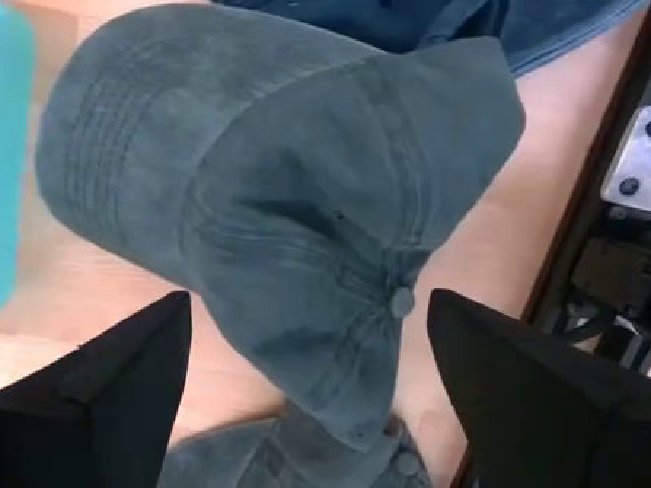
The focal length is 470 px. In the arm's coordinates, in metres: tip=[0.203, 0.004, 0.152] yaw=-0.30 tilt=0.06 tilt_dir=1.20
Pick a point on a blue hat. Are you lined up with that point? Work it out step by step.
Blue hat: at (402, 6)
Spot straight below the gripper: (278, 174)
Offset right in the picture ~ 0.054 m
Offset up in the picture ~ 0.085 m
Picture right, in the arm's axes = (cos(yaw), sin(yaw)) = (cos(-0.30), sin(-0.30)) = (0.955, -0.296)
Picture up, in the arm's axes = (-sin(yaw), cos(yaw)) = (0.296, 0.955)
Move = offset right * picture right + offset up * picture up = 0.054 * (0.955, -0.296) + 0.085 * (0.296, 0.955) = (0.077, 0.065) m
Goal = tip + move = (0.203, 0.004) + (0.077, 0.065) = (0.280, 0.069) m
Length of the move = sqrt(0.077**2 + 0.065**2) = 0.101 m
Lined up (within 0.02 m)? 0.101 >= 0.02, so no
